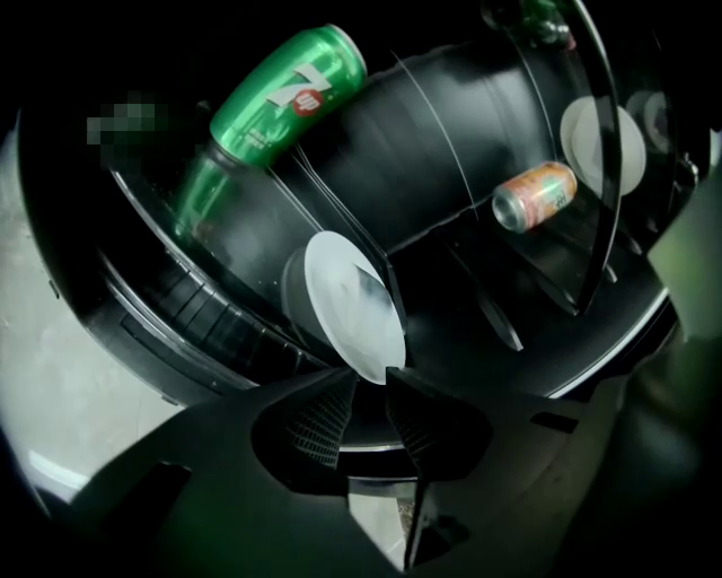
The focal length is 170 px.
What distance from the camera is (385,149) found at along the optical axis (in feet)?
0.733

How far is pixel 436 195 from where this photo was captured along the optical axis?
27.0cm

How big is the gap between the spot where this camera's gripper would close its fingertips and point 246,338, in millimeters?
229

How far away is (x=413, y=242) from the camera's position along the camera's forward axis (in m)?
0.327

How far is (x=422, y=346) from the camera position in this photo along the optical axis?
192 millimetres

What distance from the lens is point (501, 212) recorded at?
0.551 ft

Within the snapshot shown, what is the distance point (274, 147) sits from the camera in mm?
98

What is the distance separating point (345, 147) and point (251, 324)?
1.053ft

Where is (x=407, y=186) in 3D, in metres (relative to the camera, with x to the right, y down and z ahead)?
(0.071, -0.171, 0.263)

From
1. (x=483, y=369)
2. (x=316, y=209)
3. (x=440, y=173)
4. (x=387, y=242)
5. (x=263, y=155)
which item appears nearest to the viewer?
(x=263, y=155)

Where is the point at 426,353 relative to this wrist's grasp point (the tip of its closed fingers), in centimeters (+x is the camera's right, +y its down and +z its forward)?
(6.1, 2.4, 7.2)

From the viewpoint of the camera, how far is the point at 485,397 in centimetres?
11.7

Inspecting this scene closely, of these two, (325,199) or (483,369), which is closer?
(483,369)

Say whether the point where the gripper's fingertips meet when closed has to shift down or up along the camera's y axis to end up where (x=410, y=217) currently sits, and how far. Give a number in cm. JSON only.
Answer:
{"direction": "up", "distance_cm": 18.3}

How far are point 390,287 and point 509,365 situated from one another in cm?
19.8

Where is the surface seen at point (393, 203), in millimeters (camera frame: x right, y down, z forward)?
(48, -148, 284)

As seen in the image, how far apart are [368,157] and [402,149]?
55 mm

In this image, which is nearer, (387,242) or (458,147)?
(458,147)

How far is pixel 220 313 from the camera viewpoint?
20.8 cm

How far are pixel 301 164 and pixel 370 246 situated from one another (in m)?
0.182

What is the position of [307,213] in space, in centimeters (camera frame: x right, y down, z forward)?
(-6.3, -7.8, 16.8)

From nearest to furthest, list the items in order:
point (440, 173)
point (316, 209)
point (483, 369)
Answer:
1. point (483, 369)
2. point (316, 209)
3. point (440, 173)

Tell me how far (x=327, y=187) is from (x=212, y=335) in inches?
11.44

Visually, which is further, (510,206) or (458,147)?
(458,147)

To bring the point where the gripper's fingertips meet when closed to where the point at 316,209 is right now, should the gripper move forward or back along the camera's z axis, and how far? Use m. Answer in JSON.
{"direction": "forward", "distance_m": 0.082}

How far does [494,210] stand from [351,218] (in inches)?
8.96

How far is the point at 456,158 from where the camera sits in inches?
8.80
